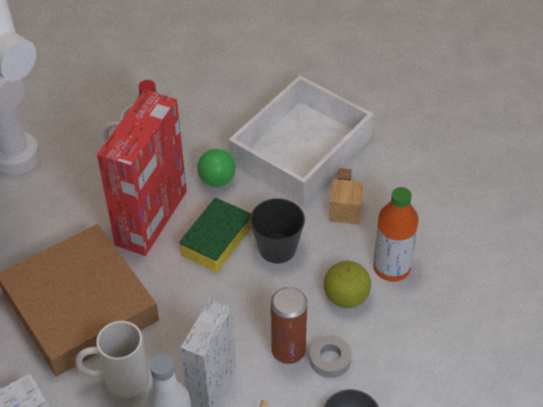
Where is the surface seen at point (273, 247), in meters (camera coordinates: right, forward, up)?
(0.003, 1.658, -0.070)

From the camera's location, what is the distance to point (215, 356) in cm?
146.0

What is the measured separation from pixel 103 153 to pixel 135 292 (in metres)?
0.22

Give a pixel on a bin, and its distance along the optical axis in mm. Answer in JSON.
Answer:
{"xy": [300, 139], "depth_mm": 1884}

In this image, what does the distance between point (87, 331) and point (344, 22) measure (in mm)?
878

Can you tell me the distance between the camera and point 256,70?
6.584 ft

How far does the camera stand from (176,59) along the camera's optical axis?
6.656 feet

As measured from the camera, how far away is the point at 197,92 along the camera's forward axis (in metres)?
1.97

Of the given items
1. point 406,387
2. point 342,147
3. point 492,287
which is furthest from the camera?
point 342,147

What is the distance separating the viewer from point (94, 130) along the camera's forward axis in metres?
1.91

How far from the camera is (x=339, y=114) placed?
6.211ft

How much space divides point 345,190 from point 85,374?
1.726 feet

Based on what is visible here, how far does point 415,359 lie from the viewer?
1.59 m

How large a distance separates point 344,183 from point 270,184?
0.14 metres

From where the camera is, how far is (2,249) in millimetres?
1729

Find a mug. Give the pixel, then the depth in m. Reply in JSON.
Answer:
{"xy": [122, 370], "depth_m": 1.488}

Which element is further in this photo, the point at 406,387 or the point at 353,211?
the point at 353,211

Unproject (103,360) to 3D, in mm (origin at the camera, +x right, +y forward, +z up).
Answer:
(-241, 1488, -225)

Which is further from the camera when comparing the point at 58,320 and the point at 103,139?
the point at 103,139
